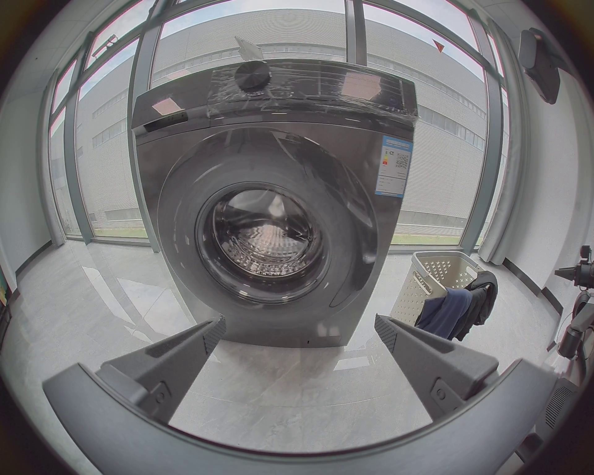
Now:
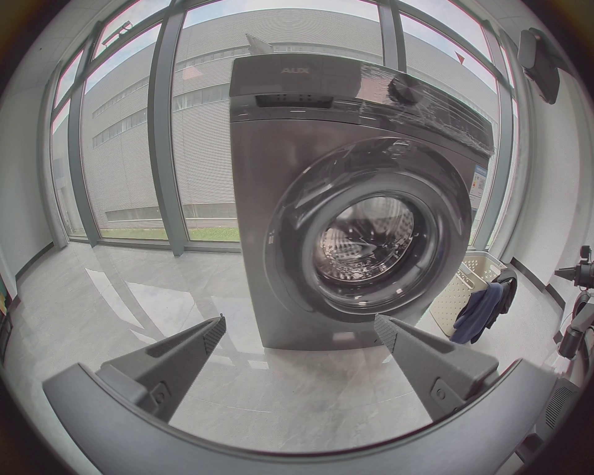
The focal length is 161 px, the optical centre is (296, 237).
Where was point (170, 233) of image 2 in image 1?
[149, 232]
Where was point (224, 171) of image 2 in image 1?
hidden
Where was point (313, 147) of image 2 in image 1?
[181, 155]
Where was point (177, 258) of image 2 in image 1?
[155, 254]
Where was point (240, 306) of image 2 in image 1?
hidden
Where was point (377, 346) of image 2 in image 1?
[317, 348]
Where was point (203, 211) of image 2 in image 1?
hidden
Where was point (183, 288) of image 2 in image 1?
[154, 281]
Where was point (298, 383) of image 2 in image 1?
[228, 372]
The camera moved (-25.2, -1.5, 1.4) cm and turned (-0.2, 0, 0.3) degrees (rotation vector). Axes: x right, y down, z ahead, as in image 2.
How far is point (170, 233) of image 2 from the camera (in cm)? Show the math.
In image 1: (149, 232)
Lens distortion: too large to triangulate
Estimated depth ≈ 98.8 cm
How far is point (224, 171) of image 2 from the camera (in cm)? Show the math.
In image 1: hidden, so can't triangulate
Estimated depth ≈ 94.8 cm
